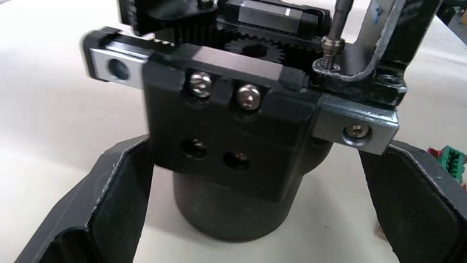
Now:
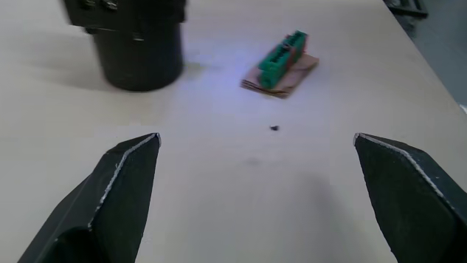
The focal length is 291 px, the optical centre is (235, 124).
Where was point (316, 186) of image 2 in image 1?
out of view
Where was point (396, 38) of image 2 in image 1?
out of view
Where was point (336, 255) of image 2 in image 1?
out of view
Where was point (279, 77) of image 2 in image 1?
hidden
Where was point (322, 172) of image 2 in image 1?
out of view
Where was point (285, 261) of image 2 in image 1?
out of view
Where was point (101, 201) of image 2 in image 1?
on the gripper
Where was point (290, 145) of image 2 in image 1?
out of view
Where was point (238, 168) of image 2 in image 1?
out of view
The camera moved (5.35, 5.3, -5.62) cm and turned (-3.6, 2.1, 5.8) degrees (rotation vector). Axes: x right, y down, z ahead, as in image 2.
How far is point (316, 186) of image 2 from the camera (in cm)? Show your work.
In image 1: out of view, so can't triangulate
Depth by eye: about 11.2 cm
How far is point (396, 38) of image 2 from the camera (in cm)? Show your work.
In image 1: out of view, so can't triangulate
Depth by eye: about 20.9 cm
